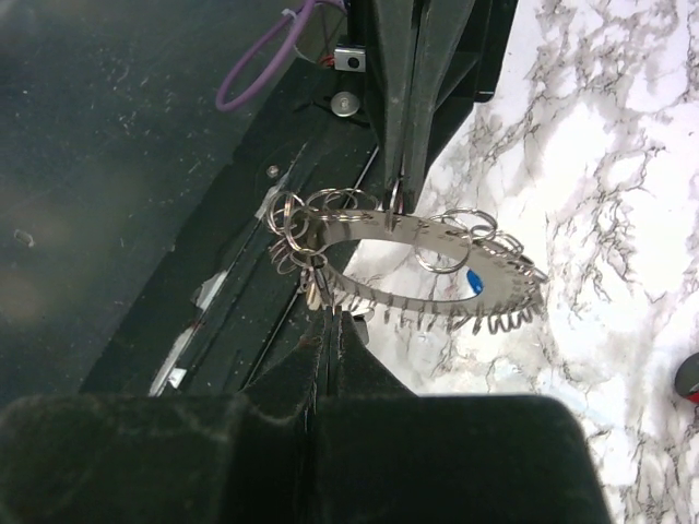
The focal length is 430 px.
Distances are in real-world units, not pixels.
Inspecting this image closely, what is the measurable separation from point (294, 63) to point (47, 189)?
28.1 centimetres

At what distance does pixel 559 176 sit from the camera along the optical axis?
0.41 m

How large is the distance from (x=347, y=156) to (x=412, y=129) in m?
0.28

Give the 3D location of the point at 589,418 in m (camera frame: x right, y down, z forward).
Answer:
(0.187, 0.122, 0.336)

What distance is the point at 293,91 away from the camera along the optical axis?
44.5cm

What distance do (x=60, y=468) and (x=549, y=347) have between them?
0.38 m

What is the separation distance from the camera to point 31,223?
0.41 m

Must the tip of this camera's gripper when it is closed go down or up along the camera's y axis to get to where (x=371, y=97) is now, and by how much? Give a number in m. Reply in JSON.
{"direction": "up", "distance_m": 0.097}

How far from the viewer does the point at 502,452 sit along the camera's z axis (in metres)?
0.03

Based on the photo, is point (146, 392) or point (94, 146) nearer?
point (146, 392)

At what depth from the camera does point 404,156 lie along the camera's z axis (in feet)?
0.51

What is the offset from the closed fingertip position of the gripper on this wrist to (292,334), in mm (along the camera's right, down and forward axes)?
(-46, 41, 222)

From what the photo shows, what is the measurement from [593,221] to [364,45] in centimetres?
29.4

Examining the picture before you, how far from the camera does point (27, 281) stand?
39.0cm

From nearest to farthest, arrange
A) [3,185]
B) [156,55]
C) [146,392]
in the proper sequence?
1. [146,392]
2. [3,185]
3. [156,55]

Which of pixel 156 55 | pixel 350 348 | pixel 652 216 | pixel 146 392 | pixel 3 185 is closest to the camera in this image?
pixel 350 348

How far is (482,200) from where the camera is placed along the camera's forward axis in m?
0.40

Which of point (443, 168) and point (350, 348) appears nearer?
point (350, 348)

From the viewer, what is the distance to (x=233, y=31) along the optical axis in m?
0.47

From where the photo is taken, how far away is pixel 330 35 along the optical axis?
467 mm

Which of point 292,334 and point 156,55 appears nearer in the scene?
point 292,334

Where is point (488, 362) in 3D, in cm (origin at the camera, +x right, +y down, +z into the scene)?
(11.2, 8.1, 35.3)

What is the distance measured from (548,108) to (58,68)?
0.53 metres

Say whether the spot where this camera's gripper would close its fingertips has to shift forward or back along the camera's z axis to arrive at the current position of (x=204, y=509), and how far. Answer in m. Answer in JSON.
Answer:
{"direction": "back", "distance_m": 0.117}

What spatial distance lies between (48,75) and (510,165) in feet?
1.65

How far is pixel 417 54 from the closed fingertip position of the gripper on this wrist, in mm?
98

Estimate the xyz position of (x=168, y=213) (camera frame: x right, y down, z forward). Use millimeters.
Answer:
(-175, -49, 407)
